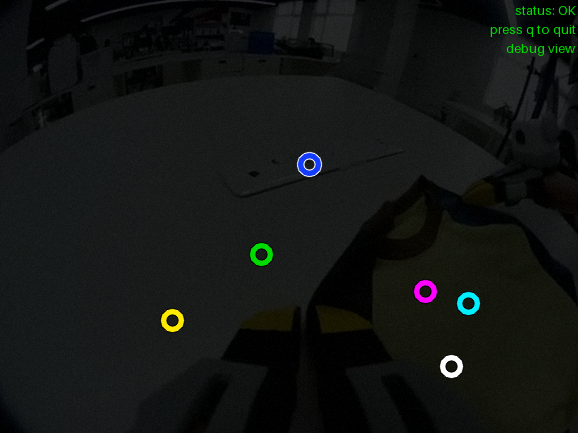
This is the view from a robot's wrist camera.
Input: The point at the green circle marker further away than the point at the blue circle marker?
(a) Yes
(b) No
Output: b
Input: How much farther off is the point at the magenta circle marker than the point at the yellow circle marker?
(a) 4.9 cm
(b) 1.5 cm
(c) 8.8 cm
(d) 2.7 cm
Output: d
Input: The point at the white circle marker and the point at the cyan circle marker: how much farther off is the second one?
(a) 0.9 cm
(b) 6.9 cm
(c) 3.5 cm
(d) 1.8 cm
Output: c
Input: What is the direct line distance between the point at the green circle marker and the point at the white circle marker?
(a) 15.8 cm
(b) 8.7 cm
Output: a
